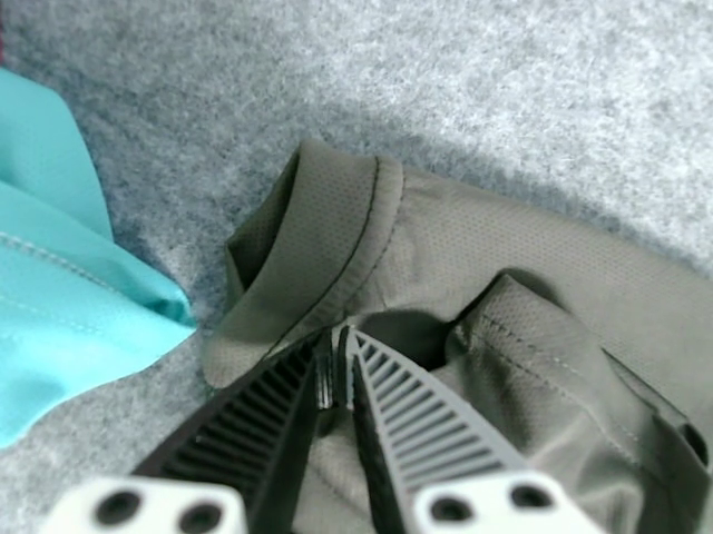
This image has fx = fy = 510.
The depth of the point at x=231, y=51 is 5 inches.
Seen from the camera, of the point at x=676, y=131 and the point at x=80, y=363 the further one is the point at x=676, y=131.
The scene depth at the point at x=579, y=414 is 5 inches.
The range from the camera to the point at x=160, y=63 is 5 inches.
Seen from the camera, the point at x=693, y=502 lies at a depth of 6 inches.
From the lens, the point at x=207, y=243 is about 5 inches away.
